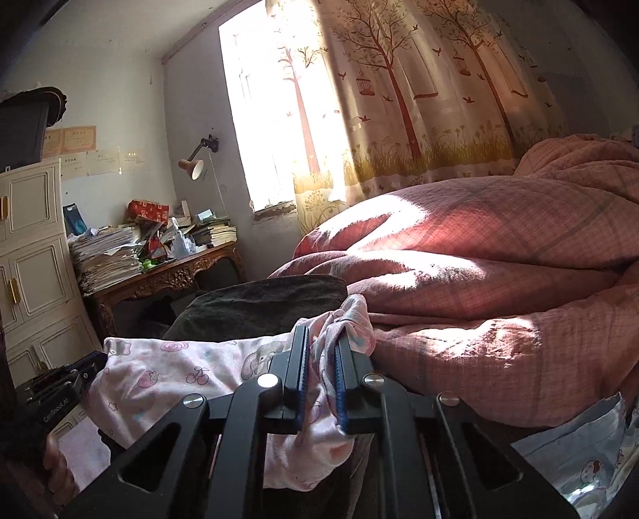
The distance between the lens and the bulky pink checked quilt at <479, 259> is 9.1 inches.
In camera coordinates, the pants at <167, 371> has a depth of 6.1 inches.
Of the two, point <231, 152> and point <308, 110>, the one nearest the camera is point <308, 110>.
